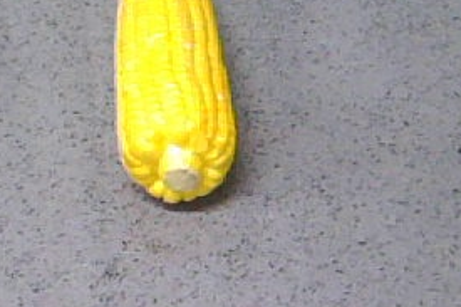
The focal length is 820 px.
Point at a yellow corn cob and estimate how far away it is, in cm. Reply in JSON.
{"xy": [173, 96], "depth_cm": 33.7}
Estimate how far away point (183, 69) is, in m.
0.35
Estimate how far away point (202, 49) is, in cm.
35.8
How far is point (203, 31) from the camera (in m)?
0.37
